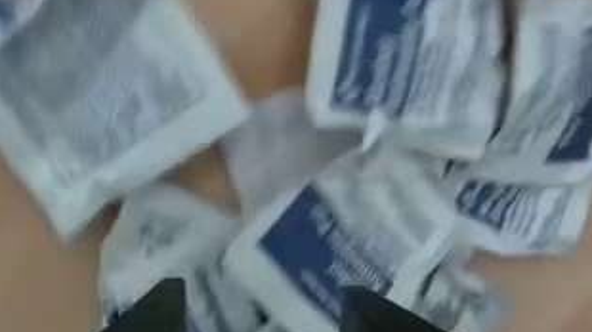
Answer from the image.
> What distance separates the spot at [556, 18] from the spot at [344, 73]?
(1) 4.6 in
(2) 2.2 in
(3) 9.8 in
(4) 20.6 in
(2)
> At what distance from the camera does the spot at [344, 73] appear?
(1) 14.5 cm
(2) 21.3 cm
(1)
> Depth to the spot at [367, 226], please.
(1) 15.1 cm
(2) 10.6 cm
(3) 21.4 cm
(1)
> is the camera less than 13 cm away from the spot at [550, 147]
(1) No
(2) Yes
(1)
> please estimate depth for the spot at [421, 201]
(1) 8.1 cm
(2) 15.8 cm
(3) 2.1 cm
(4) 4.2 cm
(2)
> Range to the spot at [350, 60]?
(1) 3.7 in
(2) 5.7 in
(2)
